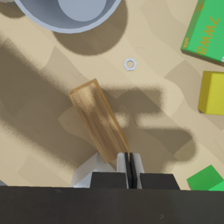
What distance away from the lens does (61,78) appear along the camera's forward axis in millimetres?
279

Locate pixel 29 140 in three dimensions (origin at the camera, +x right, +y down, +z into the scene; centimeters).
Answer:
(-10.0, 3.5, 30.0)

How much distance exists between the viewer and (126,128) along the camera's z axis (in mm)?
297

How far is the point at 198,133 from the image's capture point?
30.0cm

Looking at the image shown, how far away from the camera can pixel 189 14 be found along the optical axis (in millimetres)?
261

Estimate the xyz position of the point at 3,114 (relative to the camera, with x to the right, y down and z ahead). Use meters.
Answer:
(-0.128, 0.003, 0.290)

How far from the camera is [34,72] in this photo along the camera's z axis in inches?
10.90

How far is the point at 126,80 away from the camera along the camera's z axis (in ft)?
0.921

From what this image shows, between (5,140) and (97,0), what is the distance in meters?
0.196

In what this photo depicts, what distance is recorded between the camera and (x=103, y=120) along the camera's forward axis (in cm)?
26.1

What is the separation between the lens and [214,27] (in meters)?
0.243

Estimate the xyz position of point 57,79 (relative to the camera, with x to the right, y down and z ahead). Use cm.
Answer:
(-6.2, -3.8, 27.9)

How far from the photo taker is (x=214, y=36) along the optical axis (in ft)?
0.805
